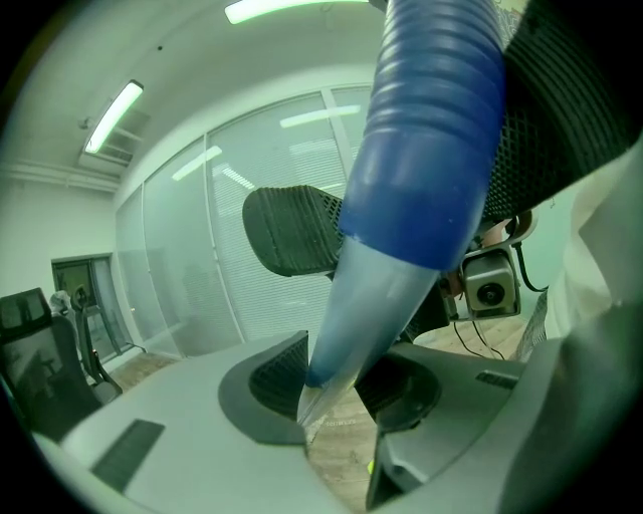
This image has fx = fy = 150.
So which is further, the point at (256, 330) or the point at (356, 155)? point at (256, 330)
Give me the depth of the point at (280, 154). Measure in cm. Number only. 105.9
Is it more than 200 centimeters from the camera to the point at (188, 273)? no
what depth is the point at (278, 125) at
Measure in cm. Number only. 103.4
Has the point at (240, 252) got more than 80 centimeters of space between it and the camera? yes
what is distance of the point at (204, 191) to the camera
Measure in cm. Number only. 110.3
Could you work out the distance between the point at (278, 125) and the point at (280, 154), in cm? Number only. 30.4
